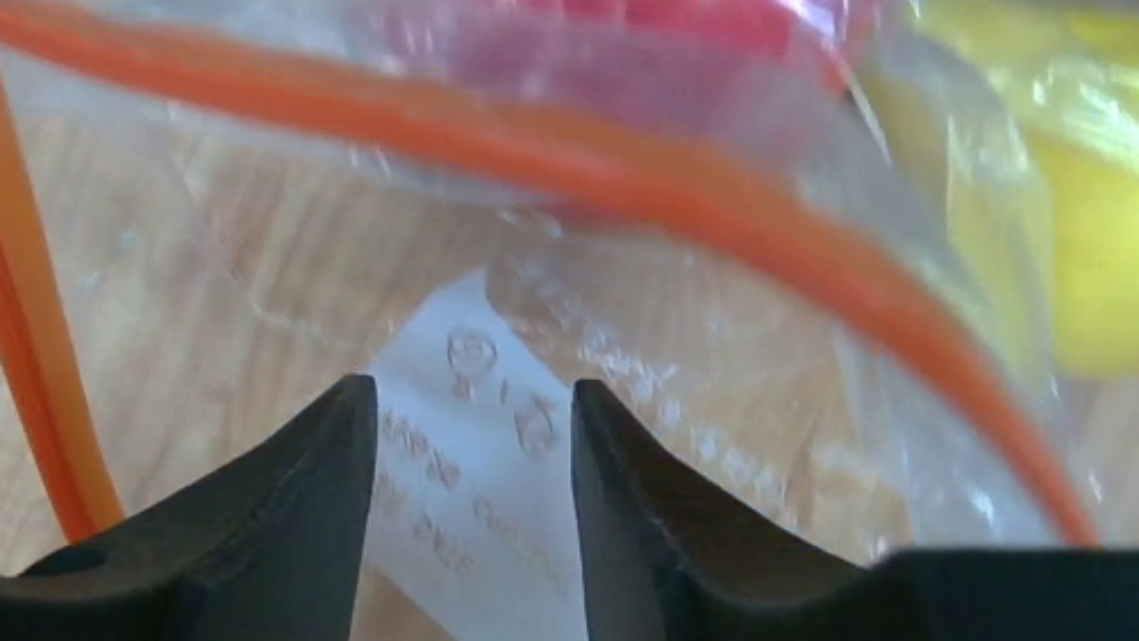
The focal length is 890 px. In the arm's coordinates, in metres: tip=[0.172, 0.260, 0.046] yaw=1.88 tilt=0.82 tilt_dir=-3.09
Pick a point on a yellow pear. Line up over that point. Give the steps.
Yellow pear: pixel (1124, 98)
Going straight down, the gripper lands at: (433, 367)
Gap right in the image ≈ 0.118 m
Gap up in the image ≈ 0.053 m
Image right, in the arm's axes = (cos(yaw), sin(yaw)) = (cos(1.88), sin(1.88)) = (-0.304, 0.953)
Image up, in the arm's axes = (-sin(yaw), cos(yaw)) = (-0.953, -0.304)
Move = gap right · image right + gap up · image up = 0.118 · (-0.304, 0.953) + 0.053 · (-0.953, -0.304) = (-0.086, 0.096) m
New position = tip + move = (0.172, 0.260) + (-0.086, 0.096) = (0.086, 0.356) m
Distance to move = √((-0.086)² + 0.096²) = 0.129 m
Lined up to begin with (within 0.02 m)? 0.129 ≥ 0.02, so no
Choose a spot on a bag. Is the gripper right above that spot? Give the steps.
Bag: pixel (330, 64)
Going straight down, the gripper lands at: (433, 367)
Gap right in the image ≈ -0.020 m
Gap up in the image ≈ 0.059 m
Image right, in the arm's axes = (cos(yaw), sin(yaw)) = (cos(1.88), sin(1.88)) = (-0.304, 0.953)
Image up, in the arm's axes = (-sin(yaw), cos(yaw)) = (-0.953, -0.304)
Move = gap right · image right + gap up · image up = -0.020 · (-0.304, 0.953) + 0.059 · (-0.953, -0.304) = (-0.050, -0.037) m
New position = tip + move = (0.172, 0.260) + (-0.050, -0.037) = (0.122, 0.223) m
Distance to move = √((-0.050)² + (-0.037)²) = 0.062 m
Lined up (within 0.02 m)? 0.062 ≥ 0.02, so no
